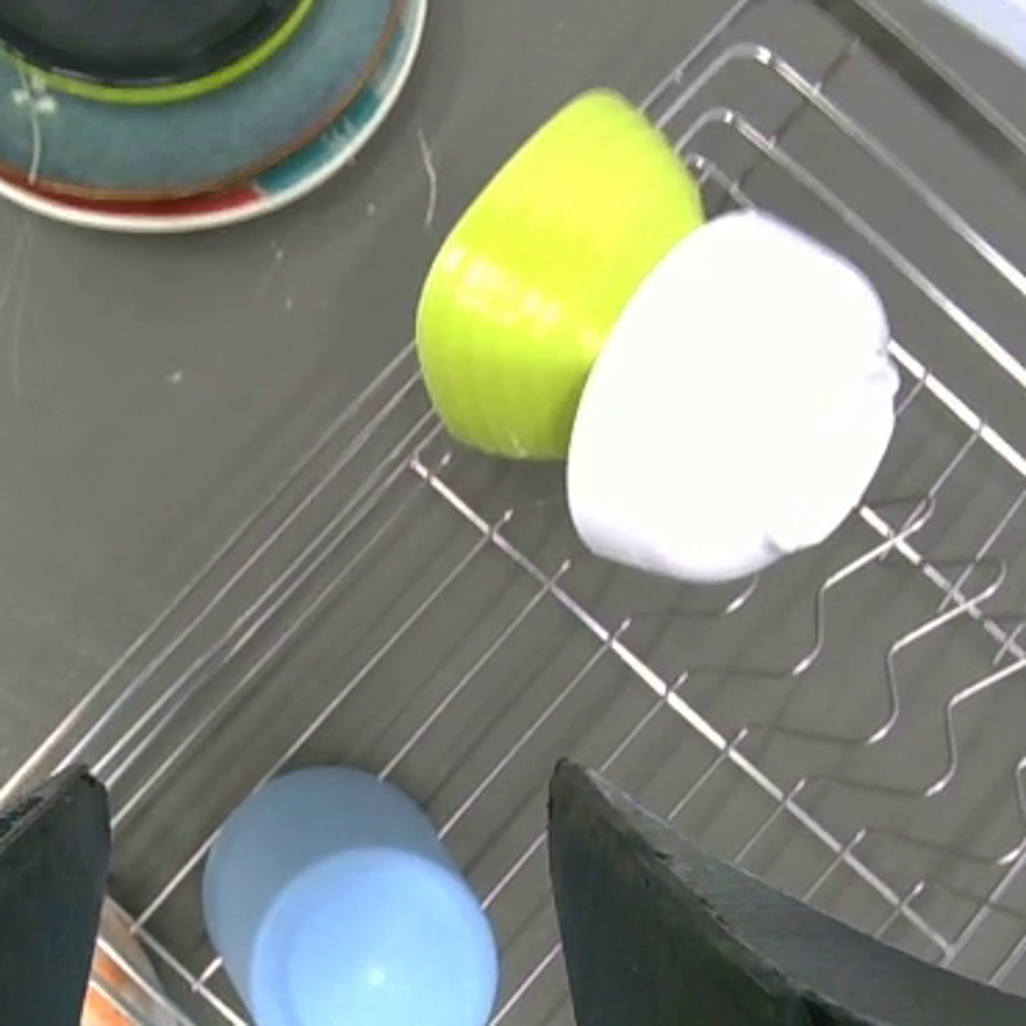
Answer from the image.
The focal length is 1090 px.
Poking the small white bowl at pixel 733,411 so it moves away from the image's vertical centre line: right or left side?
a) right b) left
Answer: b
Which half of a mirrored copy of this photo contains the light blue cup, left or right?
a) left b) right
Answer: b
